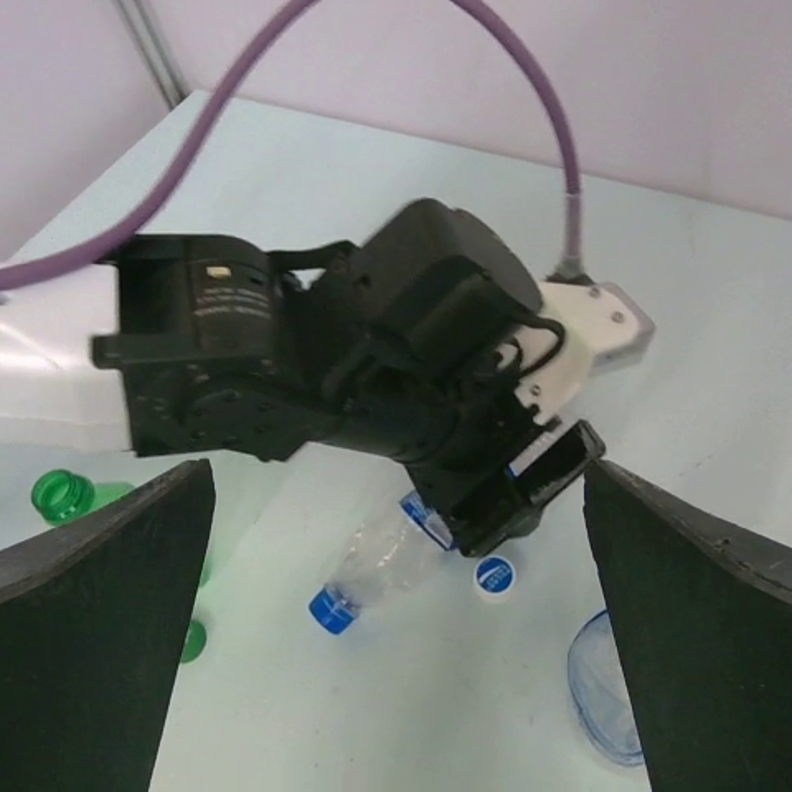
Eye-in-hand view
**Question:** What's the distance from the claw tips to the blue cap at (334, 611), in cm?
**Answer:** Estimated at 31.4 cm.

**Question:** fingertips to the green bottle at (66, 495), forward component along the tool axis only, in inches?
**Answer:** Approximately 4.2 in.

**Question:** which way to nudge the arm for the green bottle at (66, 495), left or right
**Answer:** Left for the green bottle at (66, 495).

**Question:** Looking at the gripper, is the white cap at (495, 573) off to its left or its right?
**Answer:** Pretty sure it's right.

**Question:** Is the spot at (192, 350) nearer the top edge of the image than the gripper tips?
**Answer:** Yes.

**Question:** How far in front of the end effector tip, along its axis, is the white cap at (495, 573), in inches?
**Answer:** 4.2 in ahead.

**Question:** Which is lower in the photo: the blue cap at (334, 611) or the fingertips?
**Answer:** The blue cap at (334, 611) is lower in the photo.

